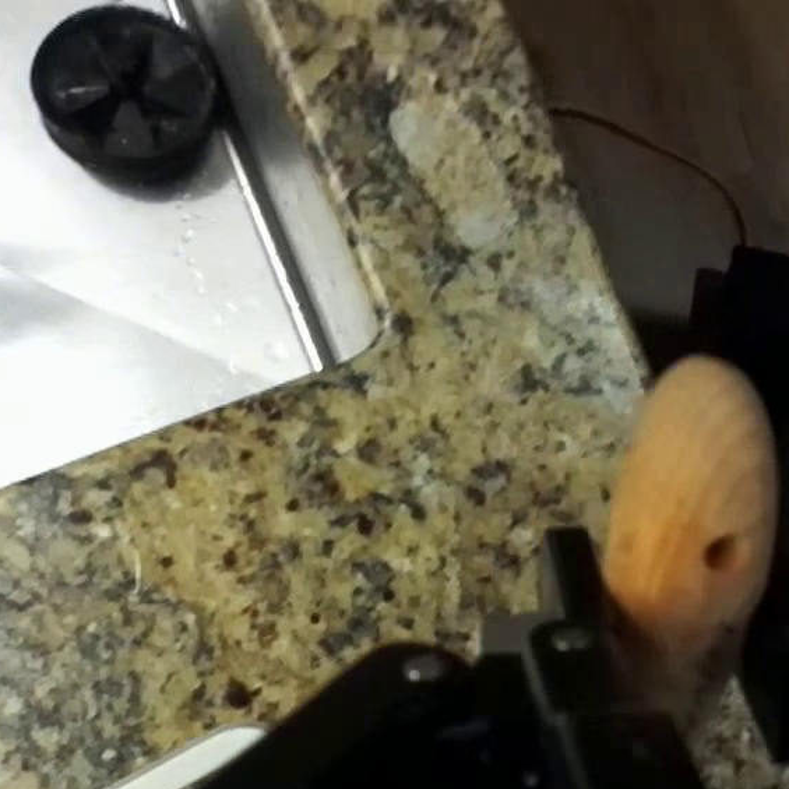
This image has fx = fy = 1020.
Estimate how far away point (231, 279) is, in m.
0.521
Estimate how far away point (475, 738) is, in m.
0.117
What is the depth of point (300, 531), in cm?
36.5
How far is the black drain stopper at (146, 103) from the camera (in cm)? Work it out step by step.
Physical span ≈ 8.6 cm
Edge pixels: (38, 49), (209, 134)
Span in the image = √((209 − 38)² + (134 − 49)²) = 191 px
Distance = focal length × physical span / span in the image = 1020 × 8.6 / 191 = 45.9 cm
